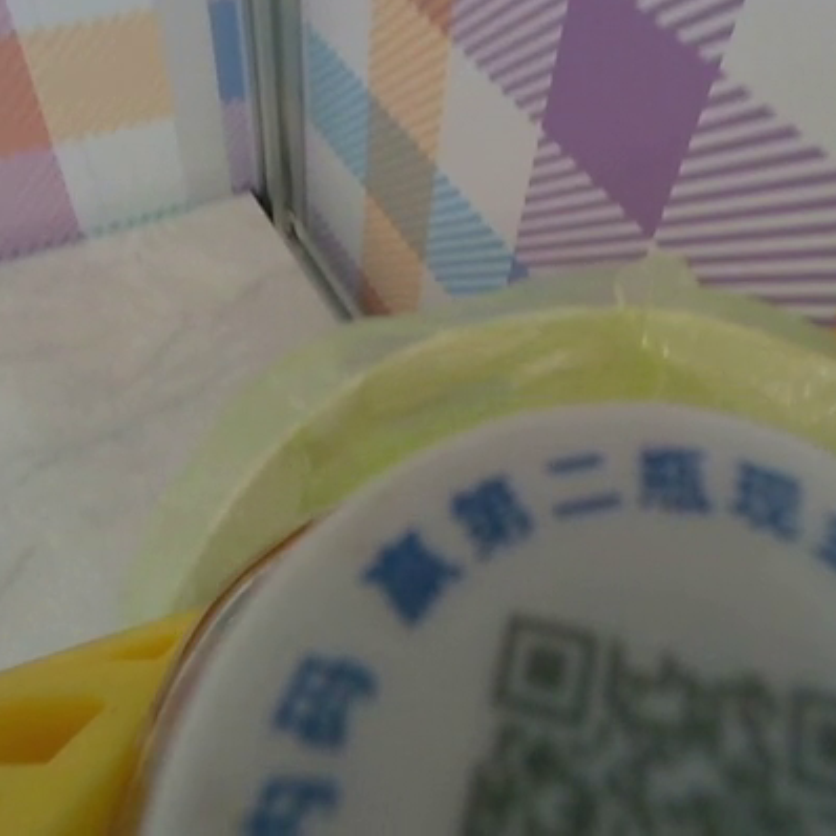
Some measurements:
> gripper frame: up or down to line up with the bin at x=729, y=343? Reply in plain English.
For pointing at the bin at x=729, y=343, the required vertical shift in gripper coordinates is down.
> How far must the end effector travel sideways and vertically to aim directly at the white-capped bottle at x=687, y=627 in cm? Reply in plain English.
I'd say 1.0 cm to the right and 3.2 cm up.
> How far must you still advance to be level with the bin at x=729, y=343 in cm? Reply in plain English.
That'd be 17.1 cm.
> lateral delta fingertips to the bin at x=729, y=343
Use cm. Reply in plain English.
About 6.9 cm to the right.
